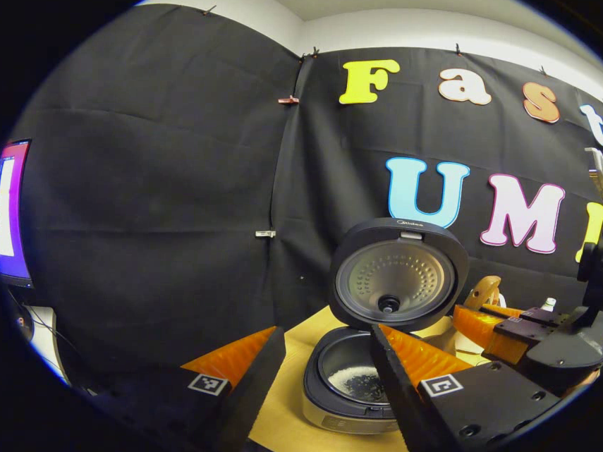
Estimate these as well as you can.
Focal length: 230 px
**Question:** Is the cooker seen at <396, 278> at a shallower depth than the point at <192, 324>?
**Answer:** Yes

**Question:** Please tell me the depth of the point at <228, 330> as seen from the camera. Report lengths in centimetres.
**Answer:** ~92 cm

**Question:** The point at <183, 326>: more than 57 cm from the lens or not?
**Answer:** Yes

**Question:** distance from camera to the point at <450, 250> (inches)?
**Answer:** ~11 in

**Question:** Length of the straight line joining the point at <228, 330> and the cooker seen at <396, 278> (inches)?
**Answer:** ~35 in

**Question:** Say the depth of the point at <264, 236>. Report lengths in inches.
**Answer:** ~41 in

